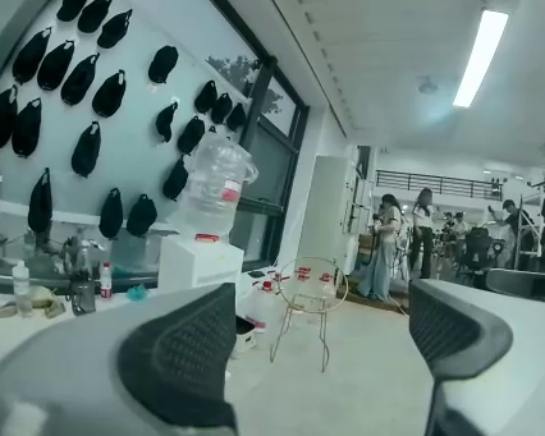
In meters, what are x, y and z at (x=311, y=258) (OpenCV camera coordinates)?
(0.432, 0.475, 2.183)

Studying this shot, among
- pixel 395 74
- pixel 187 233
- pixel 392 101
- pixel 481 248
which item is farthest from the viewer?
pixel 481 248

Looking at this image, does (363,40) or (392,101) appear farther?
(392,101)

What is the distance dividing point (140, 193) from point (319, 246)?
1741 millimetres

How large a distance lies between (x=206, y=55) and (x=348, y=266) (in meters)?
3.021

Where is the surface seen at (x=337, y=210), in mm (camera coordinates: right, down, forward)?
(702, -77, 2046)

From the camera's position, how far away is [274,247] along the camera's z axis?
2416 millimetres

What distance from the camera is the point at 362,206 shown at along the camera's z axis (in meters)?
2.698

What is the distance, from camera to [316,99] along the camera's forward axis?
6.776ft

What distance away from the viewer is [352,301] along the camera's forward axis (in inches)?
97.66

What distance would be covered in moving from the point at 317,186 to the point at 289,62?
137.1cm

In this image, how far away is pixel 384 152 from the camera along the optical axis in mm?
4967

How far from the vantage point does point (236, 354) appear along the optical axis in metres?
1.240

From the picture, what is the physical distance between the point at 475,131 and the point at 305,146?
8.632 feet

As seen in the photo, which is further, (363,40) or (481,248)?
(481,248)

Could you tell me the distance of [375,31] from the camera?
3.566 feet

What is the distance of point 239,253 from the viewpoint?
96.6 cm

